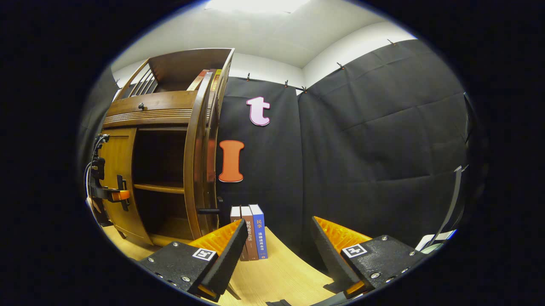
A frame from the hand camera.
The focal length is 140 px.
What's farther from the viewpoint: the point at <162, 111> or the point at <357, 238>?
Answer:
The point at <162, 111>.
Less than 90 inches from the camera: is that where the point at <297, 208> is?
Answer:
Yes.
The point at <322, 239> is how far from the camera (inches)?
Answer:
3.6 inches.
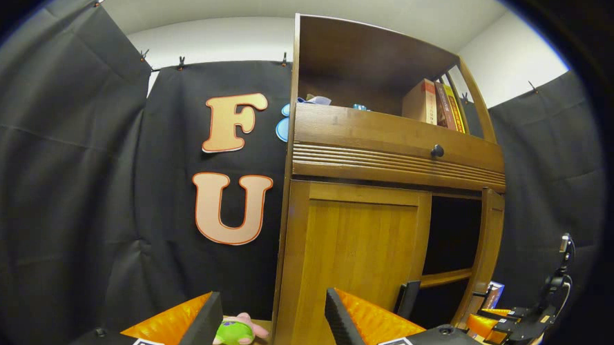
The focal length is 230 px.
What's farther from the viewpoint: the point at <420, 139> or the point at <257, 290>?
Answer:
The point at <257, 290>.
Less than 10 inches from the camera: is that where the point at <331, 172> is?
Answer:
No.
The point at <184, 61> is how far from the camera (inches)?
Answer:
38.0 inches.
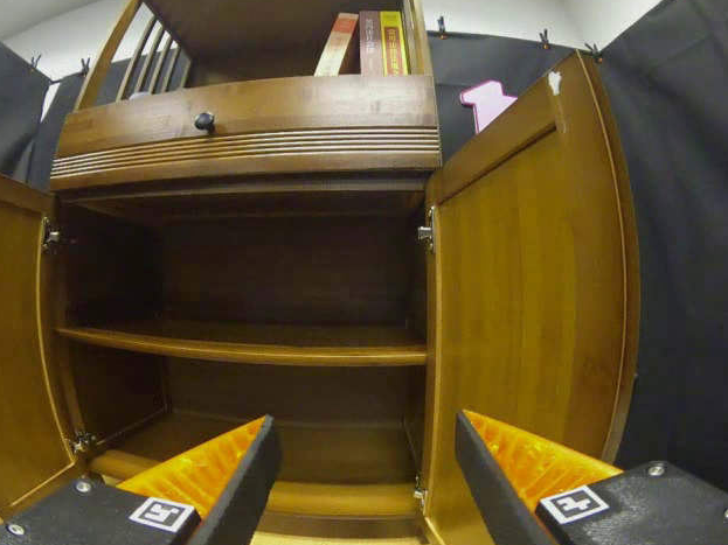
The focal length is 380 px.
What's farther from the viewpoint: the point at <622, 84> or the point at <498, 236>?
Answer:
The point at <622, 84>.
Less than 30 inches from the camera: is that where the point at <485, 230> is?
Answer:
Yes.
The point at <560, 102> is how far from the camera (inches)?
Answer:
6.6 inches.
